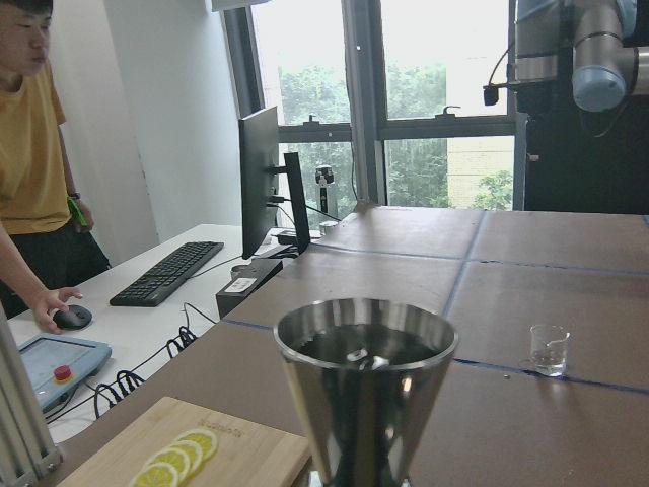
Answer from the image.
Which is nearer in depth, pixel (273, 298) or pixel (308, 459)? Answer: Pixel (308, 459).
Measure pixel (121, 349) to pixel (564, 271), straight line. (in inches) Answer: 39.7 inches.
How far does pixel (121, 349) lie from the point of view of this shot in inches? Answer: 41.5 inches.
